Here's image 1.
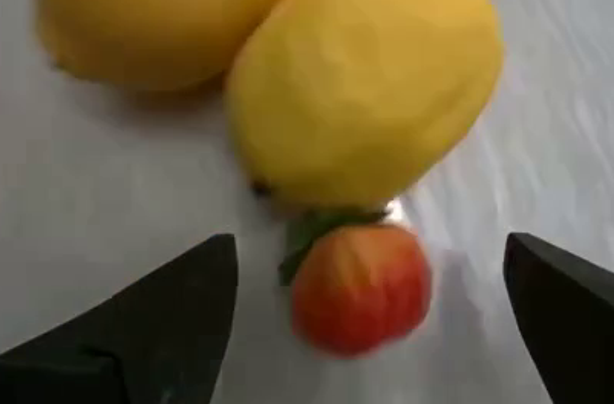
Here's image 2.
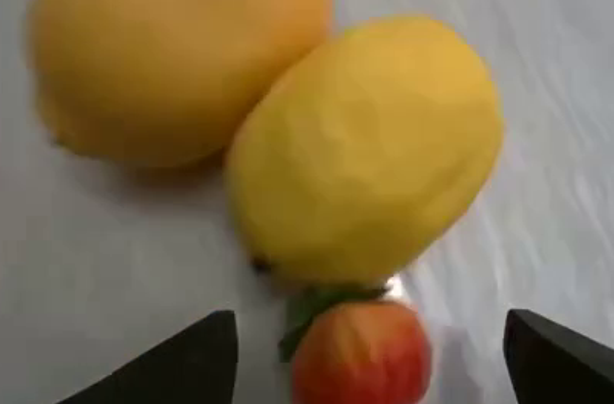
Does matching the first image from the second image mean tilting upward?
No.
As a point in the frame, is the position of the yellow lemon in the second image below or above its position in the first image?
Below.
